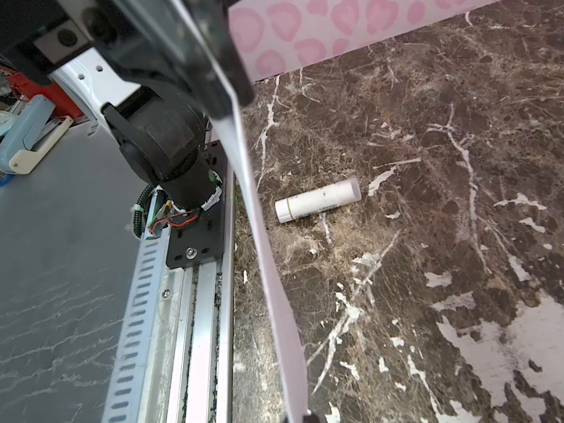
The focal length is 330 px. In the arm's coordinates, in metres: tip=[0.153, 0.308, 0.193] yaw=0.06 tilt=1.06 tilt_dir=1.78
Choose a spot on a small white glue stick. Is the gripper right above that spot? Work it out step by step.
Small white glue stick: pixel (338, 194)
Spot straight below the gripper: (295, 407)
Gap right in the image ≈ -0.001 m
Gap up in the image ≈ 0.211 m
Image right, in the arm's axes = (cos(yaw), sin(yaw)) = (cos(0.06), sin(0.06)) = (0.998, 0.060)
Image up, in the arm's axes = (-sin(yaw), cos(yaw)) = (-0.060, 0.998)
Move = gap right · image right + gap up · image up = -0.001 · (0.998, 0.060) + 0.211 · (-0.060, 0.998) = (-0.014, 0.211) m
Target = tip + move = (0.153, 0.308) + (-0.014, 0.211) = (0.139, 0.519) m
Length of the move = √((-0.014)² + 0.211²) = 0.211 m
Lined up (within 0.02 m)? 0.211 ≥ 0.02, so no
